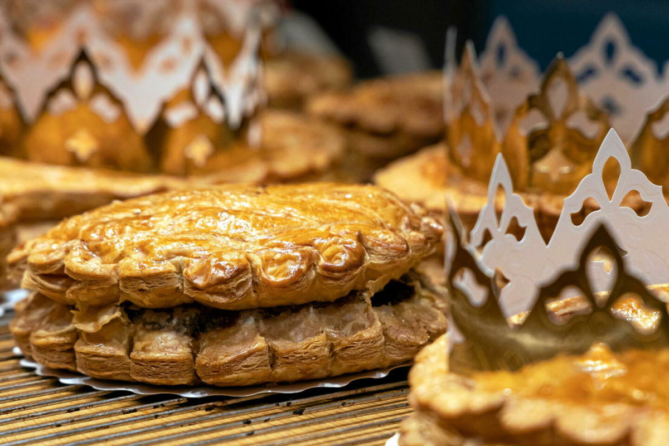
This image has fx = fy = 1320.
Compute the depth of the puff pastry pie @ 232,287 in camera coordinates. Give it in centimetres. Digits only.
74.0
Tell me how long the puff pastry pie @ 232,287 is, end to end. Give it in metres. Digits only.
0.235
